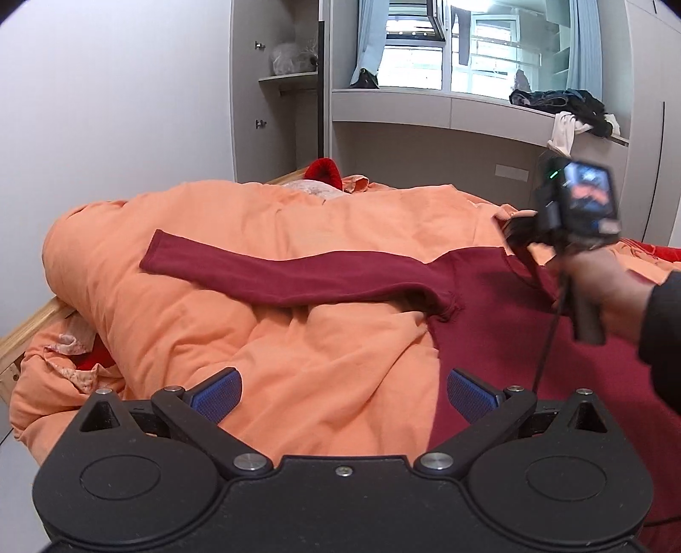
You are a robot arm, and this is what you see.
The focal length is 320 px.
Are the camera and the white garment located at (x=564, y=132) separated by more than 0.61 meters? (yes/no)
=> yes
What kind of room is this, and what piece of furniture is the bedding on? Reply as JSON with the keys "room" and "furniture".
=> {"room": "bedroom", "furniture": "bed"}
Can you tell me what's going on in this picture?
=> A dark red long-sleeved garment is spread over rumpled orange bedding while a hand at the right holds a dark device with a small screen, with black gripper jaws in the foreground.
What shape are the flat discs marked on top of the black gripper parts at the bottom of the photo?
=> Round
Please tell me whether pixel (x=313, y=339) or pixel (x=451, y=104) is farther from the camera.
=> Pixel (x=451, y=104) is further away.
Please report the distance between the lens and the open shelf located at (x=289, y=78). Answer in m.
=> The camera is 1.75 meters from the open shelf located at (x=289, y=78).
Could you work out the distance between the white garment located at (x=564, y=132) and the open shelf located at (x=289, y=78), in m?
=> Just about 1.75 meters.
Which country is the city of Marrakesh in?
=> Marrakesh is in Morocco.
